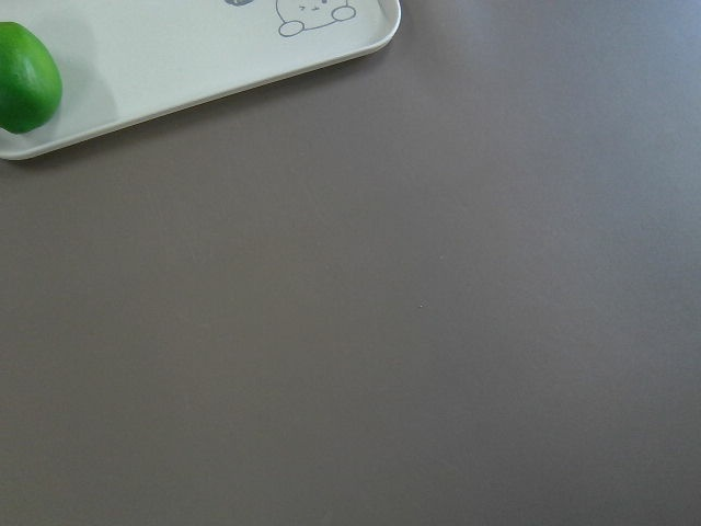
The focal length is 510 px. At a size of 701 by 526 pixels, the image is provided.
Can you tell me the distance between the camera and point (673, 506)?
0.320 meters

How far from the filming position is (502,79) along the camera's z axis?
377 millimetres

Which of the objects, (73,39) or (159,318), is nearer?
(159,318)

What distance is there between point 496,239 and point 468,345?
76 mm

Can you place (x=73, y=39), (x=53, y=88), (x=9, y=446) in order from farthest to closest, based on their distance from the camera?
(x=73, y=39) → (x=53, y=88) → (x=9, y=446)

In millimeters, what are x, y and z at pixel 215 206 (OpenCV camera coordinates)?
(-90, -39, 337)

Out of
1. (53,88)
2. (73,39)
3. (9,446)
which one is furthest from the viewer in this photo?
(73,39)

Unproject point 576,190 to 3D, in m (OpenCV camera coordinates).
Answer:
(0.160, -0.054, 0.362)

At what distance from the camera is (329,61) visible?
358 mm

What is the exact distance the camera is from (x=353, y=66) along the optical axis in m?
0.369

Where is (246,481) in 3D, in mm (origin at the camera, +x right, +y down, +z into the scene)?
(-62, 128, 302)

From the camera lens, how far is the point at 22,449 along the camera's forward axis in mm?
295

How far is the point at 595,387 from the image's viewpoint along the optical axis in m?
0.332

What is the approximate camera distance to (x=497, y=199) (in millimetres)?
355

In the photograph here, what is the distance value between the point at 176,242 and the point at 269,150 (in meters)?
0.088

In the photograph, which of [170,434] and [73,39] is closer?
[170,434]

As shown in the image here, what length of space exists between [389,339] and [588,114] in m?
0.225

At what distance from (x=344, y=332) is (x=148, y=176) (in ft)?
0.542

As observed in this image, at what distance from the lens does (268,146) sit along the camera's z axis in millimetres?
350

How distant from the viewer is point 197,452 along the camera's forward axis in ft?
0.995

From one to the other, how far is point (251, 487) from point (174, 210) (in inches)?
7.06

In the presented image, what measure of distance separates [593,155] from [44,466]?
1.351 feet
